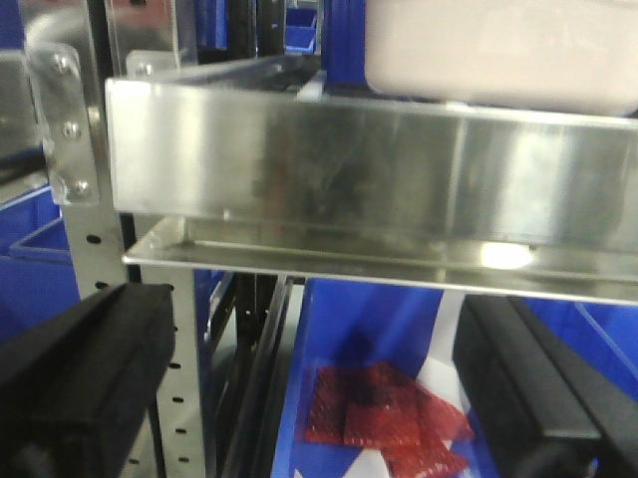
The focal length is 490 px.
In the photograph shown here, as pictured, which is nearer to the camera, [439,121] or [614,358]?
[439,121]

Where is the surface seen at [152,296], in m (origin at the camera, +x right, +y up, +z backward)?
(-0.034, -0.017, -0.107)

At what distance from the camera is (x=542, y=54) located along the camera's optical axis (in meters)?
0.445

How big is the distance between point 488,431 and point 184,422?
1.563 feet

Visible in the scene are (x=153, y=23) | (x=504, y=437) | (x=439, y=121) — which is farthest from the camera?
(x=153, y=23)

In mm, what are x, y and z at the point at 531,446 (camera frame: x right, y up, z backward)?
(34, -34, -75)

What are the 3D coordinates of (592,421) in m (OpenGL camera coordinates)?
(0.042, -0.030, -0.074)

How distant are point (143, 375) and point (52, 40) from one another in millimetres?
307

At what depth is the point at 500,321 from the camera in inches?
4.03

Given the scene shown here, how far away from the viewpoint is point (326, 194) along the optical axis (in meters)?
0.246

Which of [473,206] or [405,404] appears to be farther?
[405,404]

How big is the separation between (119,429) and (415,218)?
0.189 meters

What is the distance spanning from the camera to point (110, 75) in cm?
34.5

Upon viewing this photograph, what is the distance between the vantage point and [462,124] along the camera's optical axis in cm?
23.3

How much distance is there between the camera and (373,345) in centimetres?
86.4

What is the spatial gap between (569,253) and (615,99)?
0.857ft

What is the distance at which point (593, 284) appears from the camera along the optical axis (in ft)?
0.875

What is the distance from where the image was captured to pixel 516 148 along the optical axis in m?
0.235

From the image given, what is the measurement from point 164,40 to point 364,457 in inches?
26.14

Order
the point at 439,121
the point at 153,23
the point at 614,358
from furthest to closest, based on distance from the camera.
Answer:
the point at 614,358, the point at 153,23, the point at 439,121

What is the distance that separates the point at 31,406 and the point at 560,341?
9.3 cm

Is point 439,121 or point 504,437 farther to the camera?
point 439,121

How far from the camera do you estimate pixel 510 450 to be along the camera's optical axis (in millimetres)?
83
